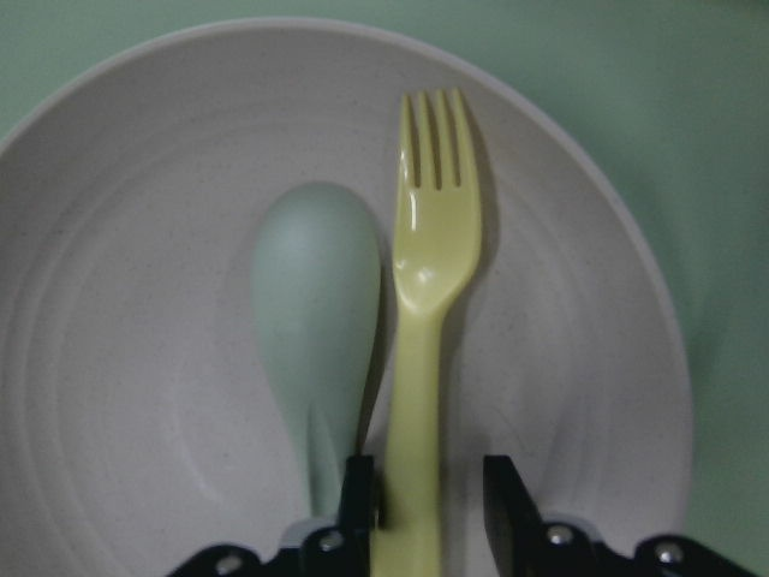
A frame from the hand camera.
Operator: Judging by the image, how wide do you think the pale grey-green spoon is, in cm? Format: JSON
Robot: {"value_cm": 3}
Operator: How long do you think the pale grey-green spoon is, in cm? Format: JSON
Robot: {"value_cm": 9}
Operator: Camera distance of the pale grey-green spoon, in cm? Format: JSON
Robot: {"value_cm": 15}
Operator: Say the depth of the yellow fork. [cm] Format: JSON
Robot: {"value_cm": 15}
